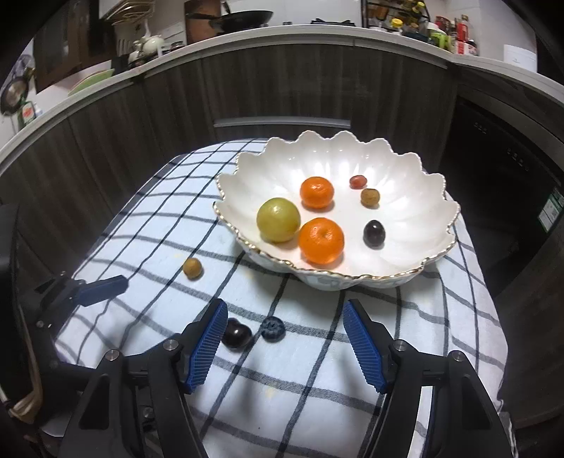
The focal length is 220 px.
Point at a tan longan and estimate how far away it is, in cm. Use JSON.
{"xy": [193, 268], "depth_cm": 22.1}
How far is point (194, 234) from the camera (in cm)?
27.5
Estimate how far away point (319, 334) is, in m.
0.180
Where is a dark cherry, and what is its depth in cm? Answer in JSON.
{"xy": [235, 333], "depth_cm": 16.5}
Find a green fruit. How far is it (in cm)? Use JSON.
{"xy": [278, 220], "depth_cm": 21.8}
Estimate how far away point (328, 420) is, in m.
0.125
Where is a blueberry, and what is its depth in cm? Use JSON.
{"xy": [273, 329], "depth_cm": 17.4}
